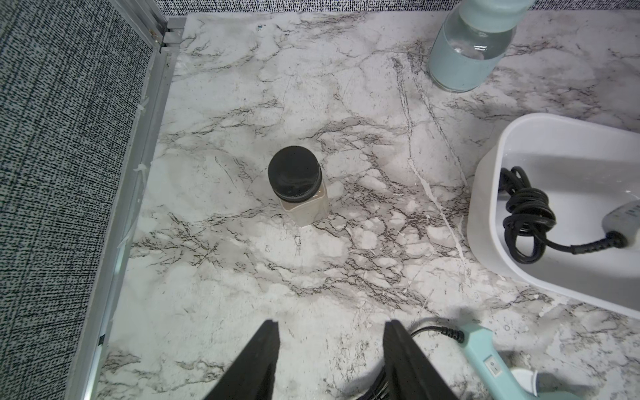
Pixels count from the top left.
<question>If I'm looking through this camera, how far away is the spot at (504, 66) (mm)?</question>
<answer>314 mm</answer>
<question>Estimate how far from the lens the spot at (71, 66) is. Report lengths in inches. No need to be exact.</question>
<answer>11 in</answer>
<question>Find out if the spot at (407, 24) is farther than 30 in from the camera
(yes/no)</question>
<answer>no</answer>
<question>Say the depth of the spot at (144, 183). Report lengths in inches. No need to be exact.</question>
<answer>12 in</answer>
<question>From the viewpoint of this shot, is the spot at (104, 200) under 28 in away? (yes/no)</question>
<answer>yes</answer>
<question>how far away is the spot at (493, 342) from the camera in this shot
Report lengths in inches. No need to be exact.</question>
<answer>9 in</answer>
